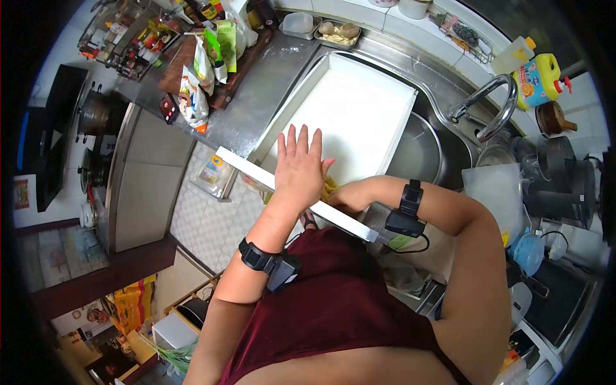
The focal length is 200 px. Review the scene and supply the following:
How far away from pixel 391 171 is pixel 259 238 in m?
0.565

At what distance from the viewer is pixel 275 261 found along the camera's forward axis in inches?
11.18

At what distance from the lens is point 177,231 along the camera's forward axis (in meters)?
1.600

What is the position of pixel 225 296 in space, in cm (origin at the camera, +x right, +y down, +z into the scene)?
(-14.4, 15.9, 26.6)

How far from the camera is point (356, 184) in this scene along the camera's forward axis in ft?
1.289

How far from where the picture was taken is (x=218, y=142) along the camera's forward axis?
22.51 inches

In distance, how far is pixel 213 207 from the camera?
148.0 cm

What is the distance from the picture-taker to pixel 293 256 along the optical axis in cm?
28.3

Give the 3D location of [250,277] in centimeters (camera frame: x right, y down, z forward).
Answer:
(-10.0, 12.4, 27.9)

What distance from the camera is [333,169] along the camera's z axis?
521mm

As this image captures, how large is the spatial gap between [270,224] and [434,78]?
24.85 inches

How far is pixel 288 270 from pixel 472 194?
18.23 inches

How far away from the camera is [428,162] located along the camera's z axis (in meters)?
0.600

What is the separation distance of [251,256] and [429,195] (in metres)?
0.307

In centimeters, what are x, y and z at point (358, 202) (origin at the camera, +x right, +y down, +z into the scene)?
(8.5, 0.9, 38.2)

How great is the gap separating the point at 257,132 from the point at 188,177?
1344 millimetres

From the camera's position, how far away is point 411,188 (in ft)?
1.041
